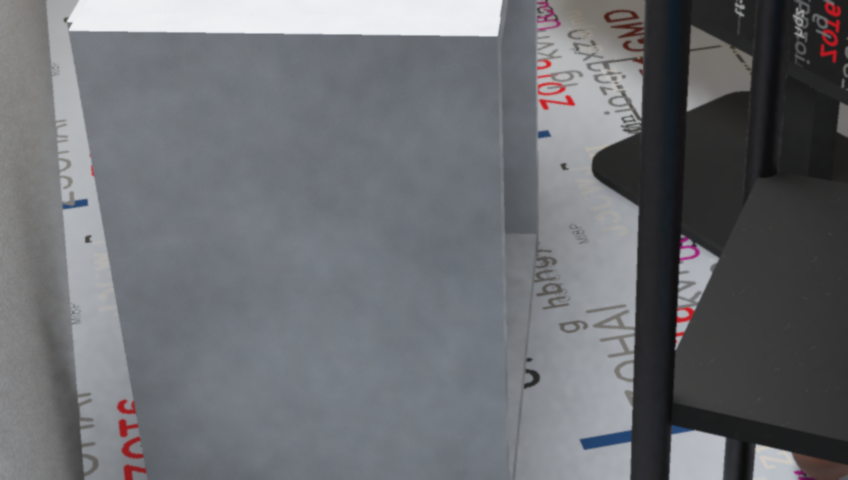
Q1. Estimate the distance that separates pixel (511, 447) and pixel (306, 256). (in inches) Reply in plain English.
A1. The distance is about 8.2 inches.

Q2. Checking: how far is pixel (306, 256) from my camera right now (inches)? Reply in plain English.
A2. I'd estimate 33.8 inches.

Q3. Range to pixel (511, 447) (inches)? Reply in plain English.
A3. 39.4 inches or so.

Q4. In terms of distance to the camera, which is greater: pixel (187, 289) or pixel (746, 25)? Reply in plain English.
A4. Pixel (746, 25), I'd say.

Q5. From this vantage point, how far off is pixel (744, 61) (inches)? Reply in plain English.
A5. That's 54.9 inches.

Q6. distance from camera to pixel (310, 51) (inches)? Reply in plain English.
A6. 31.2 inches.

